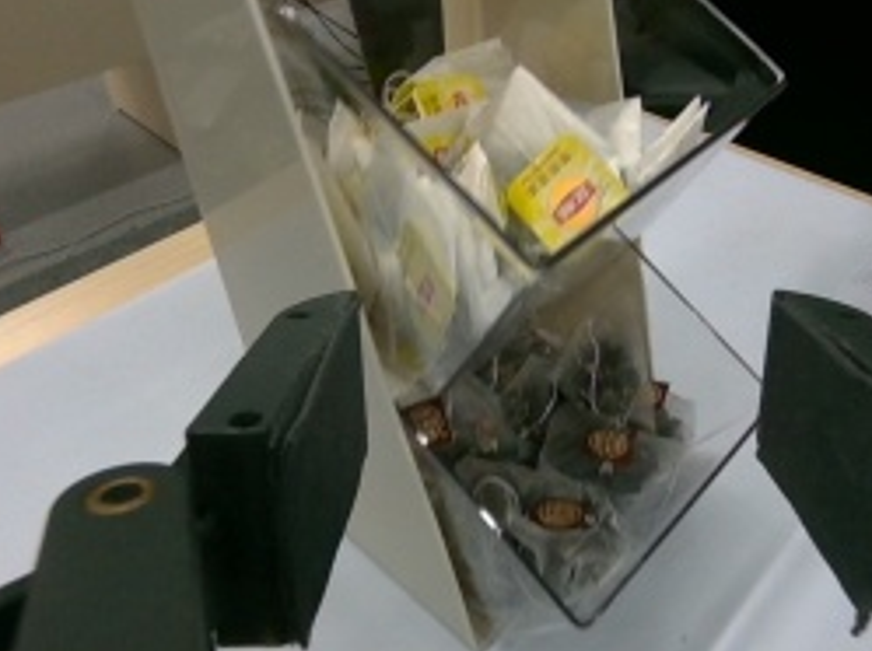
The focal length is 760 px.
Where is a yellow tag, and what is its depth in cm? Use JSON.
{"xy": [569, 190], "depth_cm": 22.0}
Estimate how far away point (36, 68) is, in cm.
143.1
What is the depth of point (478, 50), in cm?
29.2
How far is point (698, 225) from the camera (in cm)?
52.4
